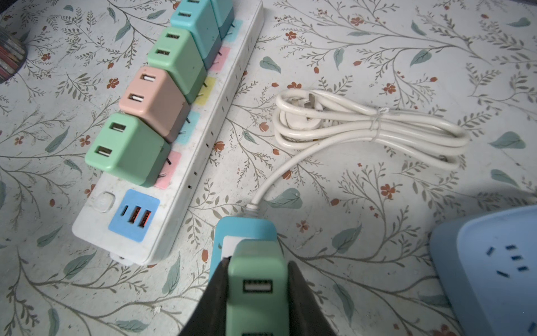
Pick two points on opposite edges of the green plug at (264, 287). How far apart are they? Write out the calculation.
Actual size ≈ 2.4 cm
Edges: (228, 287), (287, 287)
Size in the image = 287 - 228 = 59 px
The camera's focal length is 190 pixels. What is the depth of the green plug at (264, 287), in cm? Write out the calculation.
Depth = focal length * actual size / size in the image = 190 * 2.4 / 59 = 7.7 cm
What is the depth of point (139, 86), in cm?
14.3
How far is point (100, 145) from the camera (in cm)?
13.0
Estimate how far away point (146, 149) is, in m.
0.15
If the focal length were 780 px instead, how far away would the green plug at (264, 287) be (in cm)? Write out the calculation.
Depth = focal length * actual size / size in the image = 780 * 2.4 / 59 = 31.7 cm
